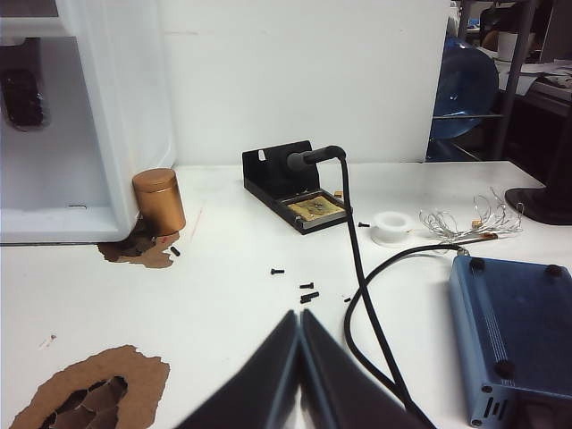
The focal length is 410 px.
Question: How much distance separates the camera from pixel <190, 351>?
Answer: 323 millimeters.

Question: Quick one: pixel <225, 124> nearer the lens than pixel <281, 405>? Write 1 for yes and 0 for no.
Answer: 0

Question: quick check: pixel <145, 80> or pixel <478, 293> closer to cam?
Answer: Pixel <478, 293>.

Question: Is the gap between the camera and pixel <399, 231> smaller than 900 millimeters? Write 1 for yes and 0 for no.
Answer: 1

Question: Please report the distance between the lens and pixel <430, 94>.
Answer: 669 millimeters.

